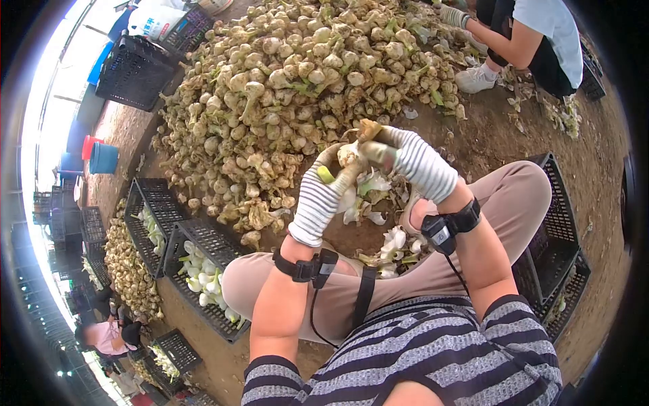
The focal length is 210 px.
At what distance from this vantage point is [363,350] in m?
0.226

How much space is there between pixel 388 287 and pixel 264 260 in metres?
0.262

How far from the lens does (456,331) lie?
177 mm

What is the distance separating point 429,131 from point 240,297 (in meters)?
0.744

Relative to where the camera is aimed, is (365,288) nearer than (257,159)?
Yes

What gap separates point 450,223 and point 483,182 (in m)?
0.200

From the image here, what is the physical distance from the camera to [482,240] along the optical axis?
0.224 m

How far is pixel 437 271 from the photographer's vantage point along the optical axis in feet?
1.223

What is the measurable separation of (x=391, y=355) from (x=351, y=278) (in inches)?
9.88

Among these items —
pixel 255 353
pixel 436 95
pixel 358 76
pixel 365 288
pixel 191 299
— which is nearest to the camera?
pixel 255 353

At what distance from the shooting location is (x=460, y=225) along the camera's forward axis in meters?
0.250

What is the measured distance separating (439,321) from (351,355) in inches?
4.96

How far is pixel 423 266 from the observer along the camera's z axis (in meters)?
0.406

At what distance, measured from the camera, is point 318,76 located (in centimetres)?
47.5

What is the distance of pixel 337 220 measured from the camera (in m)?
0.723

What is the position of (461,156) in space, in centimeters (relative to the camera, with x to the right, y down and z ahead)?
(50.8, -17.4, 61.9)

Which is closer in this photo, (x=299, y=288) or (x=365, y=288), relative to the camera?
(x=299, y=288)

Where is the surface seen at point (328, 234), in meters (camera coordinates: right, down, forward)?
(0.023, 0.110, 0.742)

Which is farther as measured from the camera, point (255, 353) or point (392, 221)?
point (392, 221)

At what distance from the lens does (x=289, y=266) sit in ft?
0.992

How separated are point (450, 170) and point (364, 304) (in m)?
0.300

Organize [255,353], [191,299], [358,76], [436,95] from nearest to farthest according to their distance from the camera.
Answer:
[255,353] → [358,76] → [436,95] → [191,299]

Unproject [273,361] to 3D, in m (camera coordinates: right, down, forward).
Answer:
(-0.071, 0.231, 0.233)
